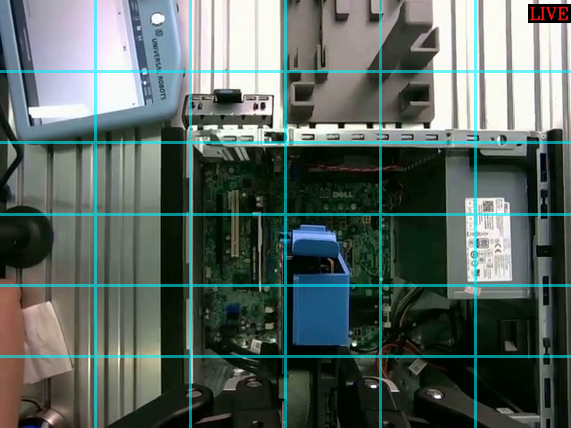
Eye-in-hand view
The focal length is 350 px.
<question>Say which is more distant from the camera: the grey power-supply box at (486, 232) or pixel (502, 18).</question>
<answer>Pixel (502, 18).</answer>
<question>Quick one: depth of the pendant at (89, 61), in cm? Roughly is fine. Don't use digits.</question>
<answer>Forty-five centimetres.</answer>
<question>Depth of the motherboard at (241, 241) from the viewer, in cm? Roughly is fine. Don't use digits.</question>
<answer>Forty-five centimetres.</answer>
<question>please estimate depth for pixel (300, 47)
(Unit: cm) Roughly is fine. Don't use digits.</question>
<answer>Forty-eight centimetres.</answer>
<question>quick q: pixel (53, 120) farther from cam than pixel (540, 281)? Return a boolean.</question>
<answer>True</answer>
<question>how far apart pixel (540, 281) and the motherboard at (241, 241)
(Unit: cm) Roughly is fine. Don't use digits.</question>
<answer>Thirty-two centimetres.</answer>
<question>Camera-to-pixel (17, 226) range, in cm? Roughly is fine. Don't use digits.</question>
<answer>Forty-five centimetres.</answer>
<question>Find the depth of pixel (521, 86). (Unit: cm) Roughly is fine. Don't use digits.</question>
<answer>Forty-nine centimetres.</answer>
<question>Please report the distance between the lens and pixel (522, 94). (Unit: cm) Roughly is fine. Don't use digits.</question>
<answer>Forty-nine centimetres.</answer>
